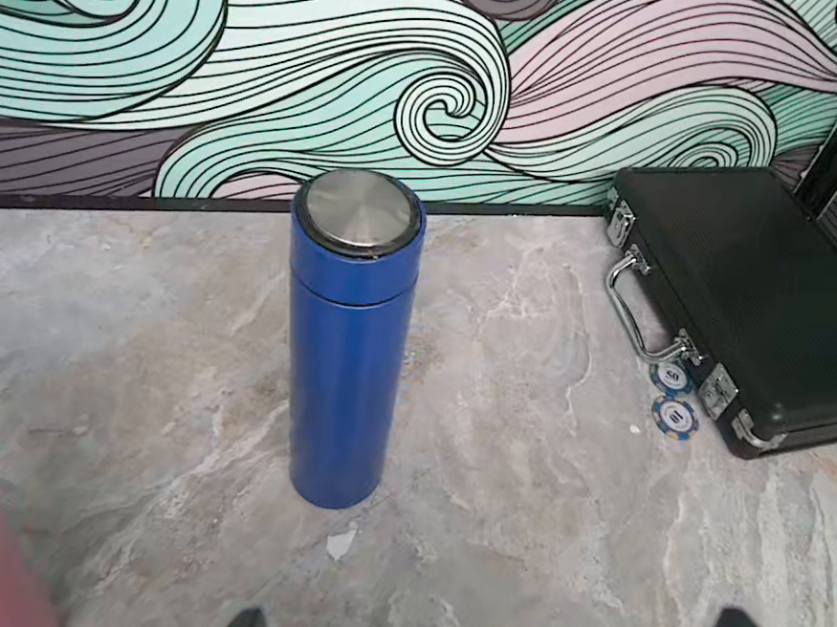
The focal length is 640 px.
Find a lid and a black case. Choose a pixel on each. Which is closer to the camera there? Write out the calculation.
Lid: at (359, 210), depth ≈ 30.6 cm
Black case: at (804, 365), depth ≈ 53.4 cm
Compare the depths: 30.6 < 53.4
Answer: lid
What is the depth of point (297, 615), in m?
0.389
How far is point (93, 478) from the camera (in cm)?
41.7
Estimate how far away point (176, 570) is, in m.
0.391
